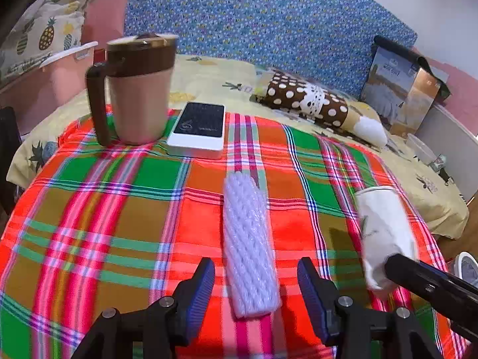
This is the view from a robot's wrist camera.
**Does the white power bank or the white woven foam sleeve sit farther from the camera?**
The white power bank.

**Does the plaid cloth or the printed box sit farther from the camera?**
The printed box.

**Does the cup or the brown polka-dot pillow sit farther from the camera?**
The brown polka-dot pillow.

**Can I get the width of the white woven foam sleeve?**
3.5 centimeters.

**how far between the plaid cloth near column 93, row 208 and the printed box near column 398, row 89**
136.4 centimeters.

